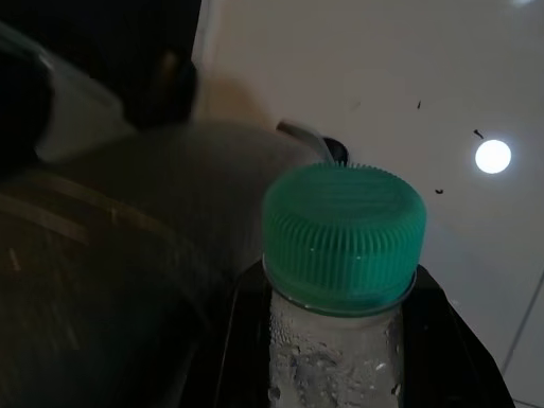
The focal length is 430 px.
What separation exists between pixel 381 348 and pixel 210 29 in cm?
63.3

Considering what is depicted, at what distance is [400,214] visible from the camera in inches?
2.69

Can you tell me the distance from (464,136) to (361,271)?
0.581 metres

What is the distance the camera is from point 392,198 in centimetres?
7.2

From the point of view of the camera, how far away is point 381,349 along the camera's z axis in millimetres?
77

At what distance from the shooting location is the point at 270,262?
7.4 centimetres

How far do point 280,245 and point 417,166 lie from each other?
1.892 feet

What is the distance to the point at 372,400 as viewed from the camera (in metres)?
0.082

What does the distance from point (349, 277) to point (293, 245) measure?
0.033ft

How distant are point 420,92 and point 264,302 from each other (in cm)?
56.7

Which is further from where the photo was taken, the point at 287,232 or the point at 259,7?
the point at 259,7

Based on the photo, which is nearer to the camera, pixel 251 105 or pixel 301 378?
pixel 301 378

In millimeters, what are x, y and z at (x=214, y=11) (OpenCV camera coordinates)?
(-84, -284, 624)

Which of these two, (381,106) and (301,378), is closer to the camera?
(301,378)

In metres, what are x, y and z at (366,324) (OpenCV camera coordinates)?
(0.016, 0.021, 0.074)

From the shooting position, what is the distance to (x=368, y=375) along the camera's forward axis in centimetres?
8.0

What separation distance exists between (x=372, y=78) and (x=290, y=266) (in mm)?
570

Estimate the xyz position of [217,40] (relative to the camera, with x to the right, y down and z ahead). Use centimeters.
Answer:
(-8.2, -24.8, 64.4)

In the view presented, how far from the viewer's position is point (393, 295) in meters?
0.070

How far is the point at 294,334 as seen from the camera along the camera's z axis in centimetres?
7.7

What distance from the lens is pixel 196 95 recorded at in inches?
25.98
